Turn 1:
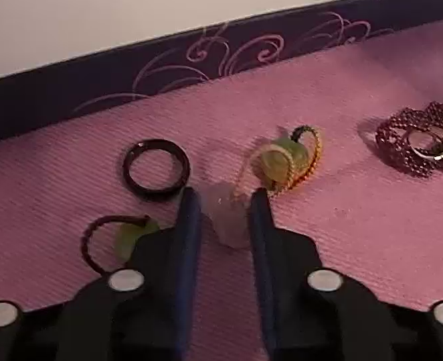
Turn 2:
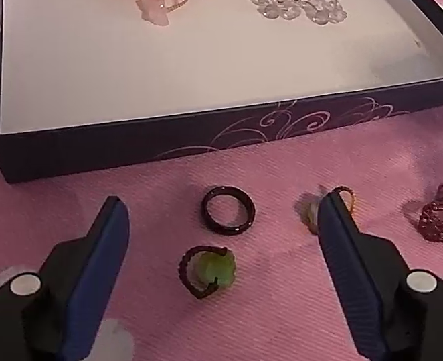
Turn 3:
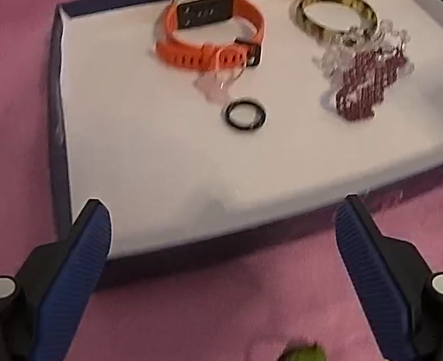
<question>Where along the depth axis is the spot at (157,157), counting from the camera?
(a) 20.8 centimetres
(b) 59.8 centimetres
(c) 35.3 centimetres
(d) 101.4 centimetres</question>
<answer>a</answer>
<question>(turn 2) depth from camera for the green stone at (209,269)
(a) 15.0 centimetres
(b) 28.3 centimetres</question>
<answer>a</answer>
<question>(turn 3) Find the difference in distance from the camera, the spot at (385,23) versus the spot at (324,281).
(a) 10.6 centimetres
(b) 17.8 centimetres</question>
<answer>a</answer>
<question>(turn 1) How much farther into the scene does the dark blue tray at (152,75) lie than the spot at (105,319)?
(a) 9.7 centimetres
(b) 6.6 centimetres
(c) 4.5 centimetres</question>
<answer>b</answer>
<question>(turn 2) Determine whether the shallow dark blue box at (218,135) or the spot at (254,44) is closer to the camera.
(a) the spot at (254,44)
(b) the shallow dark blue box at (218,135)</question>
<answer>b</answer>
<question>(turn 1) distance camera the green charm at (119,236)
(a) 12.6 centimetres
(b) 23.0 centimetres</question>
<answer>a</answer>
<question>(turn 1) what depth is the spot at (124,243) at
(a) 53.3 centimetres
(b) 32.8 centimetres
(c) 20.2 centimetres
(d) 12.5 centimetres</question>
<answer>d</answer>
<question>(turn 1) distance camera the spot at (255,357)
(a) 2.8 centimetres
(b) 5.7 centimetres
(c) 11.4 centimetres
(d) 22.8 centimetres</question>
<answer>c</answer>
